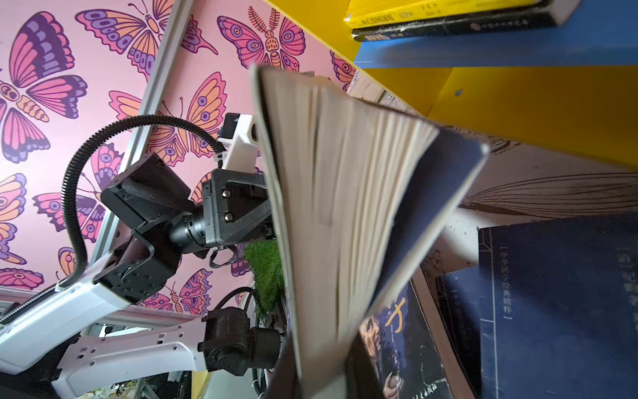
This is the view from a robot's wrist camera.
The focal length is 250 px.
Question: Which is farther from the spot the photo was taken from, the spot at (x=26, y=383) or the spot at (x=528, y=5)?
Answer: The more distant is the spot at (x=26, y=383).

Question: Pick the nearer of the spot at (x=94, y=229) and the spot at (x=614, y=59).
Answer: The spot at (x=614, y=59), by the look of it.

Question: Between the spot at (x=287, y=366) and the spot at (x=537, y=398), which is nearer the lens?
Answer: The spot at (x=287, y=366).

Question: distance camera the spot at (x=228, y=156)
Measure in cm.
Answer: Roughly 27.6 centimetres.

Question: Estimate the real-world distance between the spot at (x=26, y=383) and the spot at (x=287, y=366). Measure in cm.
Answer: 48.5 centimetres or so.

